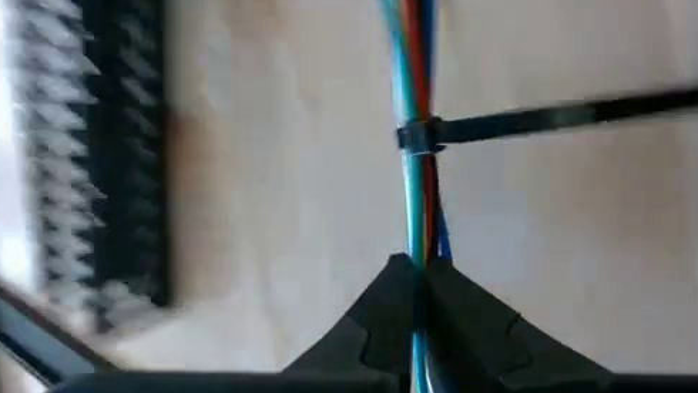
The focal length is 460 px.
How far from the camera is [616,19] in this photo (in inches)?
5.08

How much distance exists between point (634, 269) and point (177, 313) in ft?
0.76

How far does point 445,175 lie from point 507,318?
97 millimetres

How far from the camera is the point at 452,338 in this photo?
0.247ft

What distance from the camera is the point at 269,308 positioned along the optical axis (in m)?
0.23

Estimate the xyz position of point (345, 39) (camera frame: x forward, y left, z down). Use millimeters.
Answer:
(179, 1, -61)

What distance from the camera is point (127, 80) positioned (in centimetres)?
23.8

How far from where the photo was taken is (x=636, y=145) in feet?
0.43

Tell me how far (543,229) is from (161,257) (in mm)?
204

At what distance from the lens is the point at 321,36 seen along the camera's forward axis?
185mm

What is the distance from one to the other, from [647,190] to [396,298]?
96 mm

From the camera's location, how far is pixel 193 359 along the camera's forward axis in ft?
0.88

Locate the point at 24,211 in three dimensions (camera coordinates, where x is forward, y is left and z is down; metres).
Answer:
(0.353, 0.241, 0.011)

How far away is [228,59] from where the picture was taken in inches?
8.43

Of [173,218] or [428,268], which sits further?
[173,218]

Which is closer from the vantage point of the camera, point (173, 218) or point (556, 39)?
point (556, 39)

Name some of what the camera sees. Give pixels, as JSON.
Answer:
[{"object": "black ziptie", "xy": [597, 110]}, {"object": "cables", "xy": [418, 110]}]

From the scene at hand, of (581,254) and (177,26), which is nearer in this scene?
(581,254)
